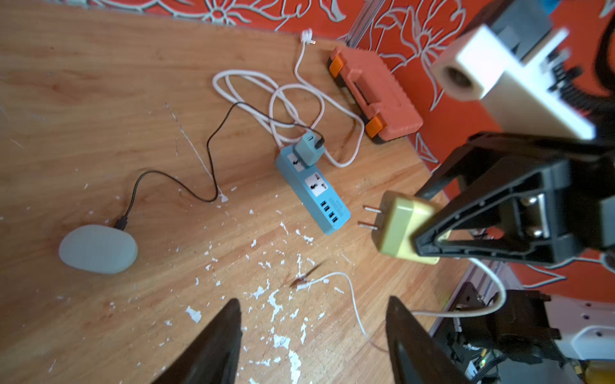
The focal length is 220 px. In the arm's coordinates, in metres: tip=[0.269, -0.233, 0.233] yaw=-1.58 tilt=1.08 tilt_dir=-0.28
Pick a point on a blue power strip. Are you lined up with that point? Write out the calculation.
Blue power strip: pixel (312, 188)
Going straight down, the gripper lands at: (230, 319)
Offset right in the picture ≈ 0.094 m
Offset up in the picture ≈ 0.180 m
Picture right, in the arm's axes = (cos(yaw), sin(yaw)) = (cos(-1.58), sin(-1.58)) = (-0.009, -1.000)
Picture up, in the arm's axes = (-sin(yaw), cos(yaw)) = (1.000, -0.009)
Move = offset right × picture right + offset up × picture up = 0.094 × (-0.009, -1.000) + 0.180 × (1.000, -0.009) = (0.179, -0.096) m
New position = tip + move = (0.269, -0.233) + (0.179, -0.096) = (0.448, -0.329) m
Length of the move = √(0.179² + (-0.096)²) = 0.203 m
Lined up (within 0.02 m)? 0.203 ≥ 0.02, so no
